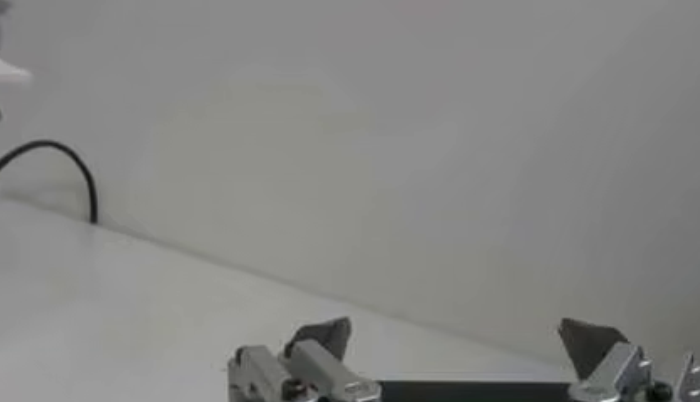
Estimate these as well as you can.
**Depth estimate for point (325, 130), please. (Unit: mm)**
584mm.

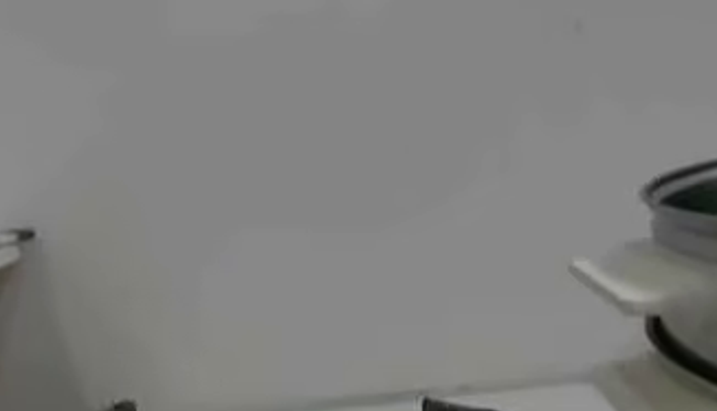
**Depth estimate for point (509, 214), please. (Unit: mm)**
693mm.

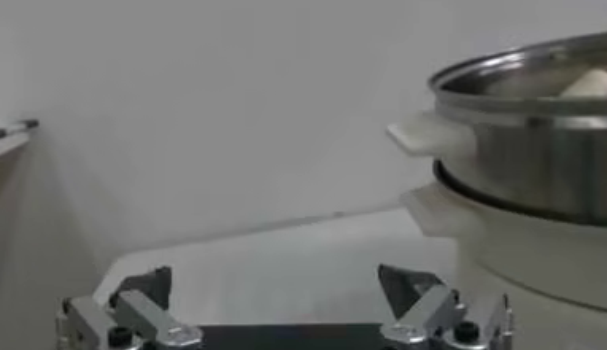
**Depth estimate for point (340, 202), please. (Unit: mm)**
770mm.

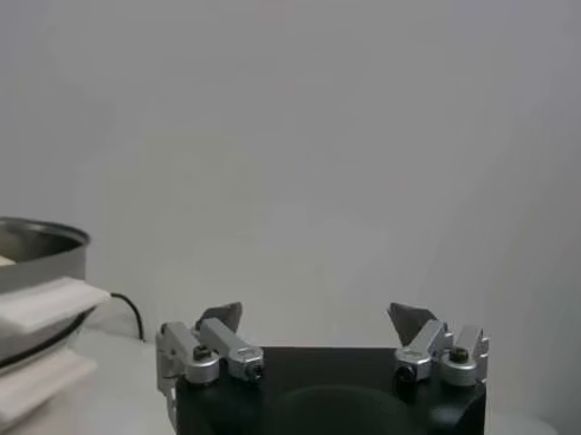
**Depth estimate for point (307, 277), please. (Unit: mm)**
591mm.

